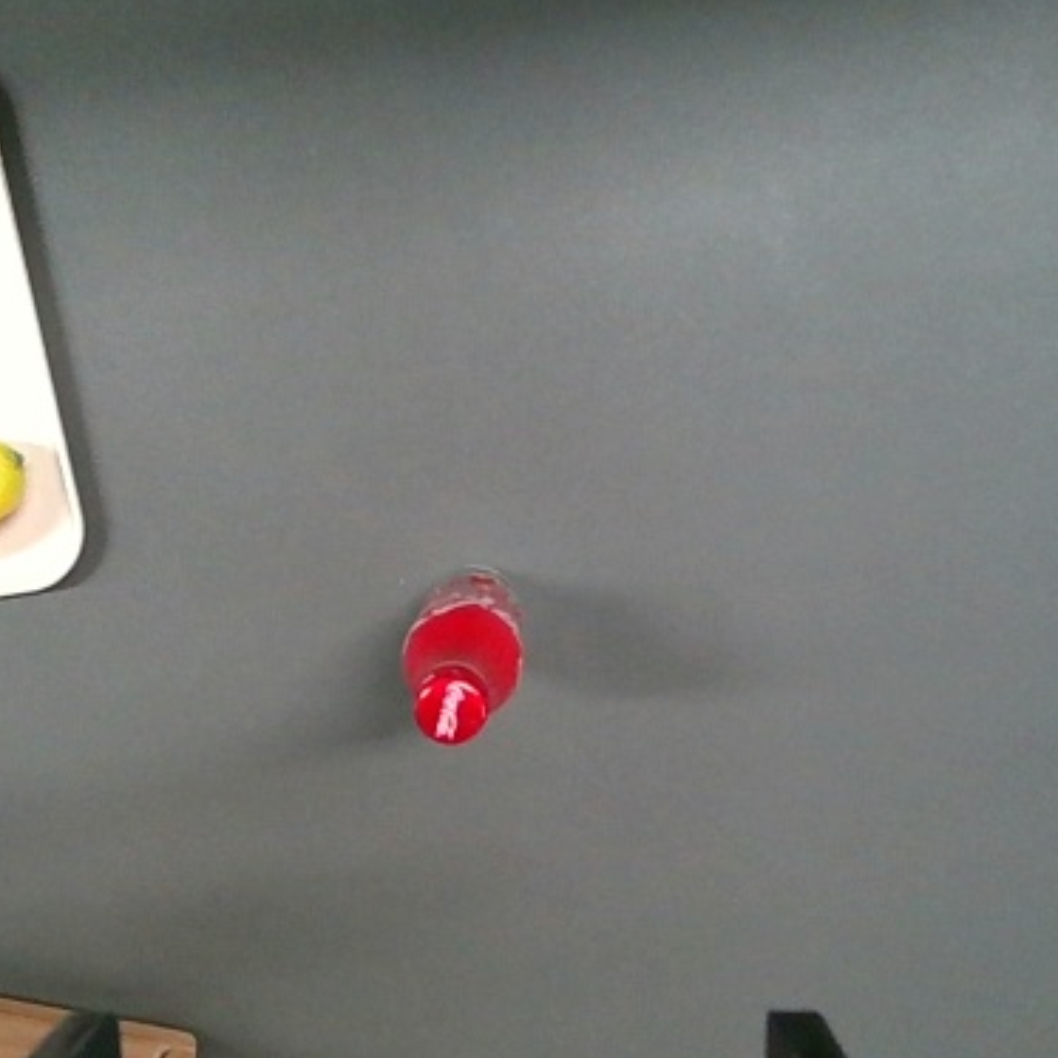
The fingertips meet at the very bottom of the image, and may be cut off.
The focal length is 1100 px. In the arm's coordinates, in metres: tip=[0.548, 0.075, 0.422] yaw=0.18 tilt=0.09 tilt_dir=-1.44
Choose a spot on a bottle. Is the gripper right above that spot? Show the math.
Bottle: at (466, 653)
Going straight down, the gripper lands at: (482, 627)
Error right in the image: about -0.005 m
Error up in the image: about -0.006 m
Image right, in the arm's axes = (cos(yaw), sin(yaw)) = (cos(0.18), sin(0.18)) = (0.984, 0.179)
Image up, in the arm's axes = (-sin(yaw), cos(yaw)) = (-0.179, 0.984)
Move = error right * image right + error up * image up = -0.005 * (0.984, 0.179) + (-0.006) * (-0.179, 0.984) = (-0.004, -0.007) m
New position = tip + move = (0.548, 0.075) + (-0.004, -0.007) = (0.544, 0.068) m
Length of the move = sqrt((-0.004)^2 + (-0.007)^2) = 0.008 m
Lined up (within 0.02 m)? 0.008 < 0.02, so yes
